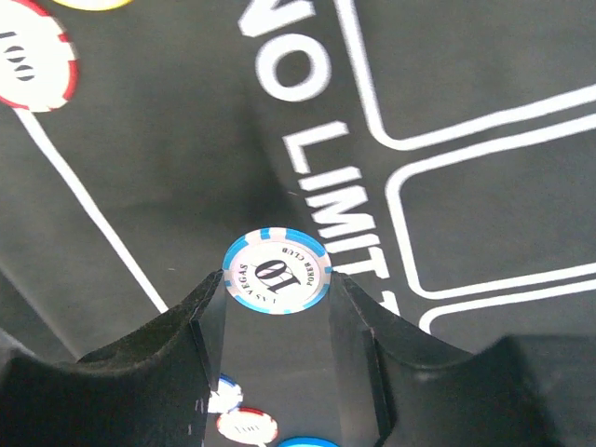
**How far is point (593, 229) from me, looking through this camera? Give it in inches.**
Somewhere near 6.4 in.

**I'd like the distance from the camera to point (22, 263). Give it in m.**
It's roughly 0.197 m from the lens.

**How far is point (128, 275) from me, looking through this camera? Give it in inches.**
7.7 in, roughly.

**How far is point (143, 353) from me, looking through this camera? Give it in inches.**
It's roughly 3.0 in from the lens.

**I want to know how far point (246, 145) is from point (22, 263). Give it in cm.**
Roughly 13.6 cm.

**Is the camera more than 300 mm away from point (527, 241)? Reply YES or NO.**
NO

